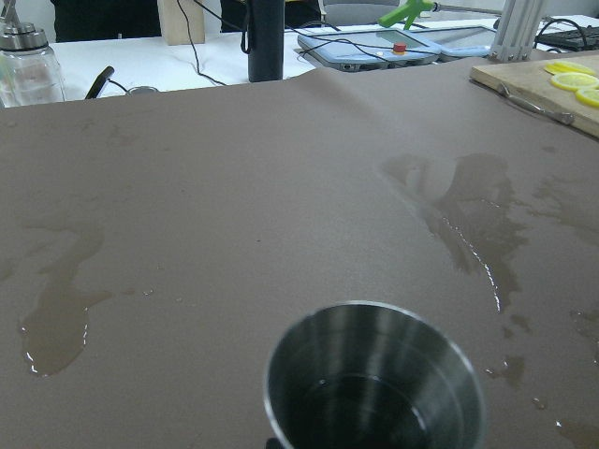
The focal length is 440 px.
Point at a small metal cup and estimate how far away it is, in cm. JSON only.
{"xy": [362, 374], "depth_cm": 12.4}
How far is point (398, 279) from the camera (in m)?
0.293
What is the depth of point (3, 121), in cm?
45.4
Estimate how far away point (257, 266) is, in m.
0.296
